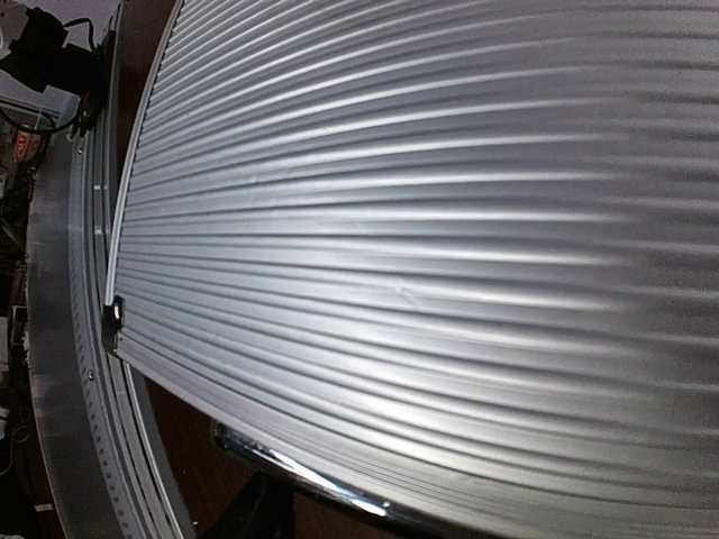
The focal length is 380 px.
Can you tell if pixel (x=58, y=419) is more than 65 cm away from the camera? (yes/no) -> no
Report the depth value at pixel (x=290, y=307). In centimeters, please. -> about 6.1 cm
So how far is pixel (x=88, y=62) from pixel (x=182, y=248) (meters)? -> about 0.496 m
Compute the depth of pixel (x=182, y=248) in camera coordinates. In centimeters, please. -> about 7.8 cm
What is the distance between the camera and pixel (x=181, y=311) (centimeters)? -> about 7.6 cm
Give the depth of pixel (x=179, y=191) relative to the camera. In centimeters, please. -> about 8.2 cm
